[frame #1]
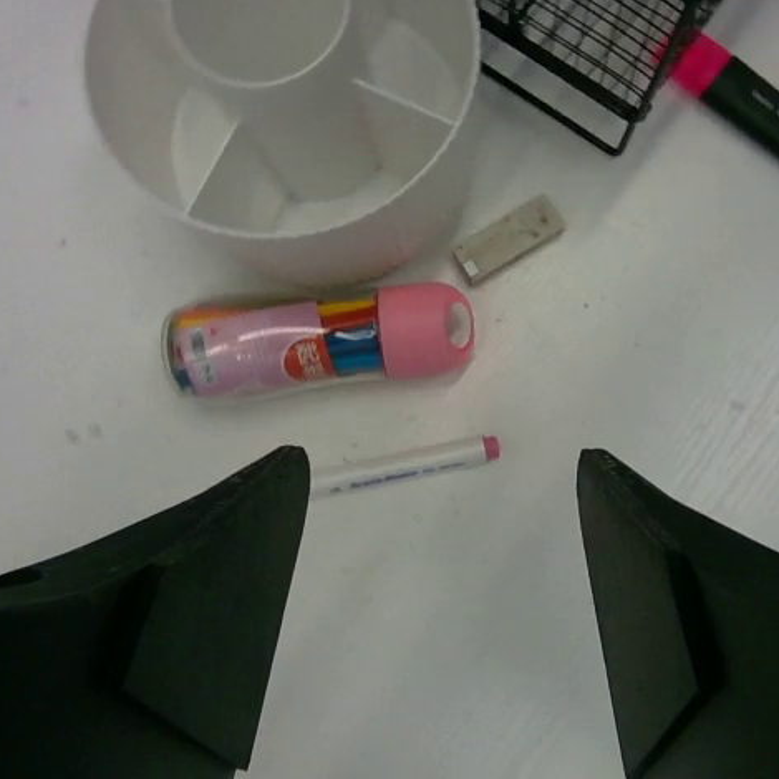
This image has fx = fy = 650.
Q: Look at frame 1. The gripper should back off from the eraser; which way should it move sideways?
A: Left.
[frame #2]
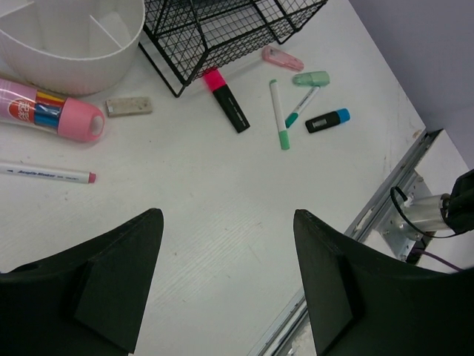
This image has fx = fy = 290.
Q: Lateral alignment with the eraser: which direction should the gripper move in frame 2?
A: Left.
